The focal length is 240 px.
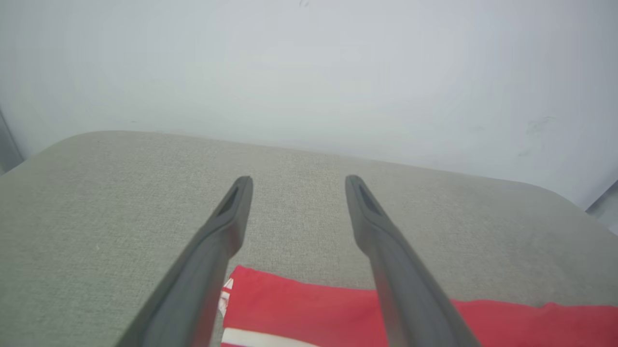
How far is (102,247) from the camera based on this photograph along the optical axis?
0.741 ft

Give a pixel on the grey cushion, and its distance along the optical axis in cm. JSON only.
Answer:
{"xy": [96, 202], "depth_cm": 27.2}

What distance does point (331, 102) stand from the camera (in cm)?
58.3

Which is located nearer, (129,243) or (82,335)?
(82,335)

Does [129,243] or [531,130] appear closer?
[129,243]

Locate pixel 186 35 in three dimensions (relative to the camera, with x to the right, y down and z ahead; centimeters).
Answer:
(-25.4, -26.9, 49.1)

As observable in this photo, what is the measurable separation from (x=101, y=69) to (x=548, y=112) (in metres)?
1.15

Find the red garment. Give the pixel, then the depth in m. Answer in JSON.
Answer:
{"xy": [328, 313], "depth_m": 0.208}

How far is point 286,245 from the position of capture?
0.27m

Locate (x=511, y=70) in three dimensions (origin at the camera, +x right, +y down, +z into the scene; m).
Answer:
(0.507, -0.232, 0.567)

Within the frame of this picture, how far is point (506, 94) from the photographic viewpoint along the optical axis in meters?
0.60

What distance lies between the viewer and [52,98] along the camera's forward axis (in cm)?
54.2

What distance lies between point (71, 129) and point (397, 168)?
0.80 meters

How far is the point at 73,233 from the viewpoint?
0.23 metres

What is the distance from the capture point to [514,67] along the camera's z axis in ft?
1.85

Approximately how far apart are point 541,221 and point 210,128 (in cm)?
72.1

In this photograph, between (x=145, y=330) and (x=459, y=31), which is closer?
(x=145, y=330)

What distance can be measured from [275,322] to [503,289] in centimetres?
26.8

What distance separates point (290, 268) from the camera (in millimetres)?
243
